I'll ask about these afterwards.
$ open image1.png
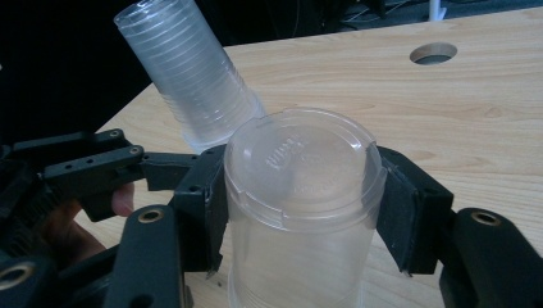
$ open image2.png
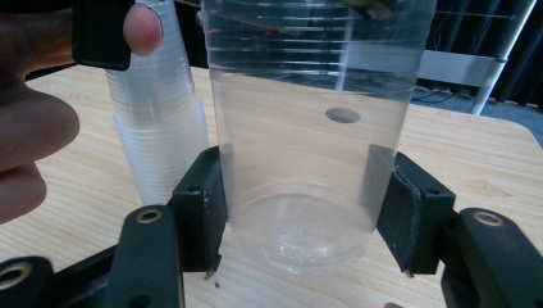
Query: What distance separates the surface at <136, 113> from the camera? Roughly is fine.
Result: 19 cm
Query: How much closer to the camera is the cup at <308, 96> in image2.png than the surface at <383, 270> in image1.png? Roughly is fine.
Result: 12 cm
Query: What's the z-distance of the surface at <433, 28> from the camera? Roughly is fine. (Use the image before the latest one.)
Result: 37 cm
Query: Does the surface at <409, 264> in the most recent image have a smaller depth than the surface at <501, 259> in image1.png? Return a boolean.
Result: false
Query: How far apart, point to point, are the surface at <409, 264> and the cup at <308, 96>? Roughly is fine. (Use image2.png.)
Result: 6 cm
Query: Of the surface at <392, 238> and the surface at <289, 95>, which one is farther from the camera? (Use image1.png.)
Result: the surface at <289, 95>
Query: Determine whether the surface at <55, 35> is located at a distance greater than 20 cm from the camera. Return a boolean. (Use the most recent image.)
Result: false
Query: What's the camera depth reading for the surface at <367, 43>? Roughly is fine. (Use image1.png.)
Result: 41 cm
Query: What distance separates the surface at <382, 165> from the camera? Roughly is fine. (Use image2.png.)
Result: 8 cm
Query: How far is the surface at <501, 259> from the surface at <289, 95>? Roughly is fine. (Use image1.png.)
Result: 35 cm
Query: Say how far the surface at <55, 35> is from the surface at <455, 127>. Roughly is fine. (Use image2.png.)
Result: 45 cm
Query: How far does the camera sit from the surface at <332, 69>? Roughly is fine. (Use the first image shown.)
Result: 39 cm
